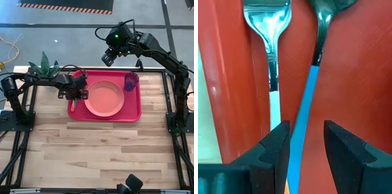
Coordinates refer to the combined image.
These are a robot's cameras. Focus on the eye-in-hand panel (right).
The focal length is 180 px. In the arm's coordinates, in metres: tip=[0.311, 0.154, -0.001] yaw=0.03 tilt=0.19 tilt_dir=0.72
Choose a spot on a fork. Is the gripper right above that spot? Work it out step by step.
Fork: at (267, 22)
Spot straight below the gripper: (306, 125)
Error right in the picture ≈ -0.023 m
Error up in the picture ≈ 0.064 m
Picture right, in the arm's axes = (cos(yaw), sin(yaw)) = (cos(0.03), sin(0.03)) = (1.000, 0.030)
Picture up, in the arm's axes = (-sin(yaw), cos(yaw)) = (-0.030, 1.000)
Move = error right * picture right + error up * picture up = -0.023 * (1.000, 0.030) + 0.064 * (-0.030, 1.000) = (-0.025, 0.063) m
New position = tip + move = (0.311, 0.154) + (-0.025, 0.063) = (0.286, 0.217) m
Length of the move = sqrt((-0.025)^2 + 0.063^2) = 0.068 m
Lined up (within 0.02 m)? 0.068 >= 0.02, so no
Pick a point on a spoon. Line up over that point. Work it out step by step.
Spoon: at (327, 8)
Spot straight below the gripper: (306, 125)
Error right in the picture ≈ 0.012 m
Error up in the picture ≈ 0.072 m
Picture right, in the arm's axes = (cos(yaw), sin(yaw)) = (cos(0.03), sin(0.03)) = (1.000, 0.030)
Picture up, in the arm's axes = (-sin(yaw), cos(yaw)) = (-0.030, 1.000)
Move = error right * picture right + error up * picture up = 0.012 * (1.000, 0.030) + 0.072 * (-0.030, 1.000) = (0.010, 0.072) m
New position = tip + move = (0.311, 0.154) + (0.010, 0.072) = (0.321, 0.226) m
Length of the move = sqrt(0.010^2 + 0.072^2) = 0.073 m
Lined up before moving (within 0.02 m)? 0.073 >= 0.02, so no
